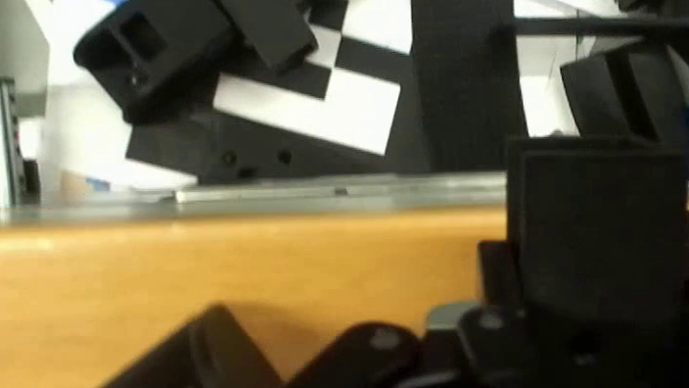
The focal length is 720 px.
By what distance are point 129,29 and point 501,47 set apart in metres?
0.21

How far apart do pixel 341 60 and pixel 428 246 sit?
0.832 feet

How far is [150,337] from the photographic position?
207mm

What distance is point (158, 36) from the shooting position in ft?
1.32

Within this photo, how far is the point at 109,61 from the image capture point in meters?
0.43

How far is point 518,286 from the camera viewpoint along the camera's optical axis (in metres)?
0.14

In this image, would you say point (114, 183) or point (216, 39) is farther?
point (114, 183)

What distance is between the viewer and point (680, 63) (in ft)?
1.41

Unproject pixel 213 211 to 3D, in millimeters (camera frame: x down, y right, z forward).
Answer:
(5, -40, 236)

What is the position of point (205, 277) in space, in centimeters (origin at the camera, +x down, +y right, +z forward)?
(2.3, -3.8, 20.6)

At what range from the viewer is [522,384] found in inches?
3.88

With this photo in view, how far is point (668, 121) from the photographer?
1.356ft

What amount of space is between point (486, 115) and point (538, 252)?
0.997ft

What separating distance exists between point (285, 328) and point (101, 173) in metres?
0.27

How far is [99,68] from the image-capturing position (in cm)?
43.4

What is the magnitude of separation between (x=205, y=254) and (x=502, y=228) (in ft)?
0.27

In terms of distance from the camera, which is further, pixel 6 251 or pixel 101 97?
pixel 101 97

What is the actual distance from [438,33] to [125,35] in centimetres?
17.4

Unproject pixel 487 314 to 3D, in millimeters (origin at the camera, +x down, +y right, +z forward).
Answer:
(22, 26, 127)

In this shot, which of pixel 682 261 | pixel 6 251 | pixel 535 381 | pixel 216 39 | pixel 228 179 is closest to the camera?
pixel 535 381

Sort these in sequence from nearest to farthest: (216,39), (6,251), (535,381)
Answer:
(535,381), (6,251), (216,39)

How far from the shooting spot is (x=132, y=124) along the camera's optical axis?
44.0 cm

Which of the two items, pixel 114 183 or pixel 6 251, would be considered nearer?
pixel 6 251
